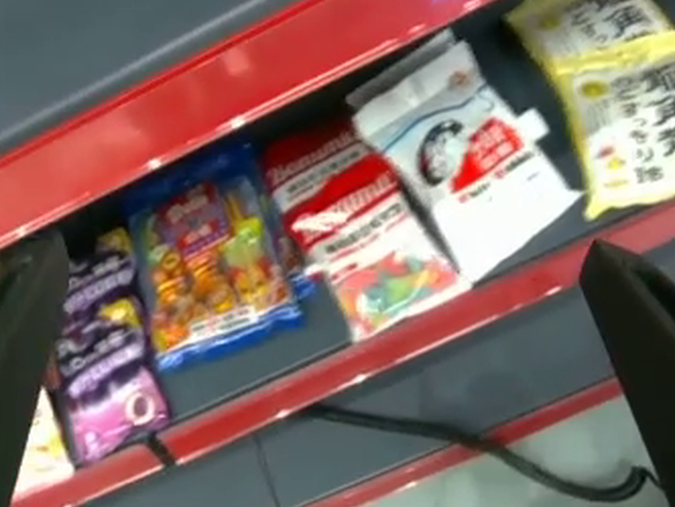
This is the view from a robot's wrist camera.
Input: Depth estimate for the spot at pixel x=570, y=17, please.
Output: Looks like 77 centimeters.
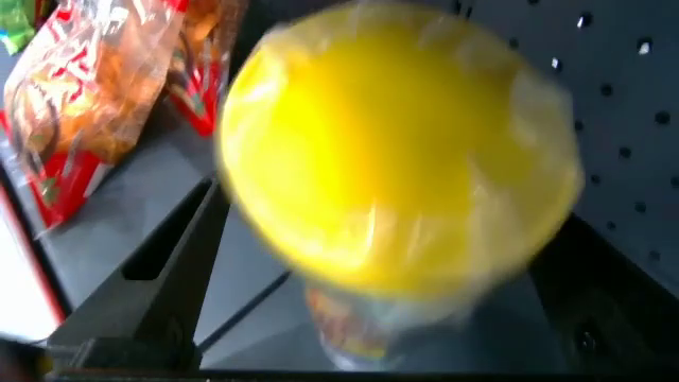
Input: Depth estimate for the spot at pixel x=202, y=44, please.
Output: Looks like 29 centimeters.
